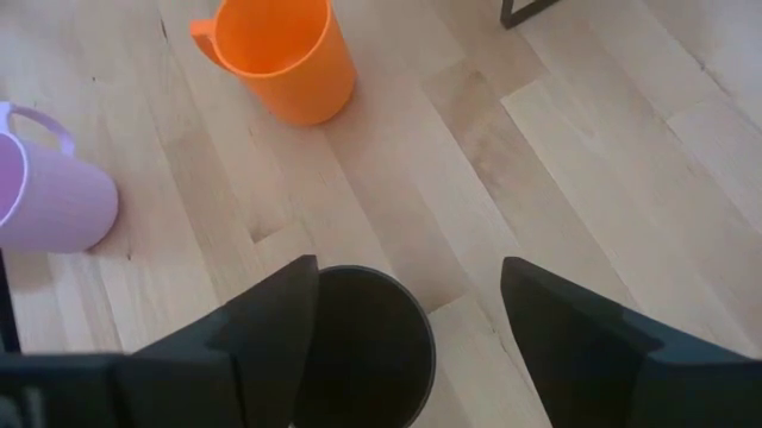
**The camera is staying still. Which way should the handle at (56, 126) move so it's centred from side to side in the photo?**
right

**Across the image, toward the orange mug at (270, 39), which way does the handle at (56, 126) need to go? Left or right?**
right

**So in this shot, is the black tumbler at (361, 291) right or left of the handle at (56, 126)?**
right

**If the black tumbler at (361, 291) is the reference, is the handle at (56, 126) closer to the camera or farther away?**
farther

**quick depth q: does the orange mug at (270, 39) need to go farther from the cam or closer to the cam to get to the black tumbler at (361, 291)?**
closer

